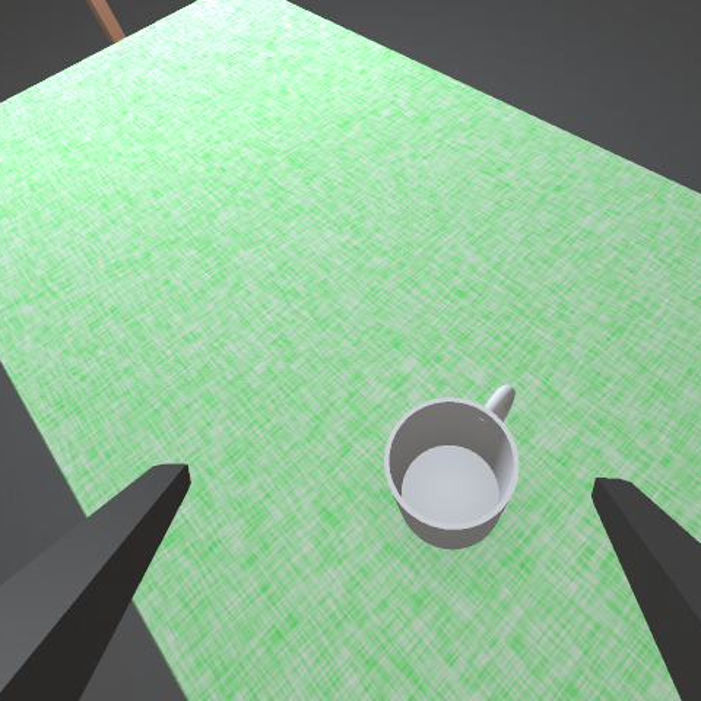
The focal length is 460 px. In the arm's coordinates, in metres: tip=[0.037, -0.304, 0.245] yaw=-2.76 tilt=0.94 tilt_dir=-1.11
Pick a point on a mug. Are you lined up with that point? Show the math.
Mug: pixel (453, 468)
Where the gripper would land, going straight down: (431, 576)
Error right in the image ≈ 0.018 m
Error up in the image ≈ 0.076 m
Image right, in the arm's axes = (cos(yaw), sin(yaw)) = (cos(-2.76), sin(-2.76)) = (-0.928, -0.372)
Image up, in the arm's axes = (-sin(yaw), cos(yaw)) = (0.372, -0.928)
Move = error right · image right + error up · image up = 0.018 · (-0.928, -0.372) + 0.076 · (0.372, -0.928) = (0.012, -0.077) m
Goal = tip + move = (0.037, -0.304) + (0.012, -0.077) = (0.049, -0.381) m
Length of the move = √(0.012² + (-0.077)²) = 0.078 m
Lined up (within 0.02 m)? 0.078 ≥ 0.02, so no
